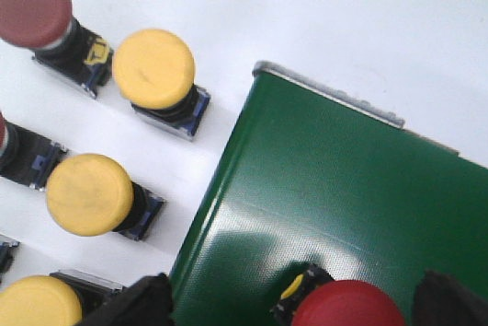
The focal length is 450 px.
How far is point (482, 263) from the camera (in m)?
0.228
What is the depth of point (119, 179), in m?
0.209
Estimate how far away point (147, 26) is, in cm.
29.3
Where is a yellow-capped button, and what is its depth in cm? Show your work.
Position in the image: (153, 68)
Opposite edges: (113, 69), (195, 69)
Size in the image = 195 - 113 = 82 px
Real size ≈ 3.8 cm
Depth = focal length × real size / size in the image = 450 × 3.8 / 82 = 20.9 cm
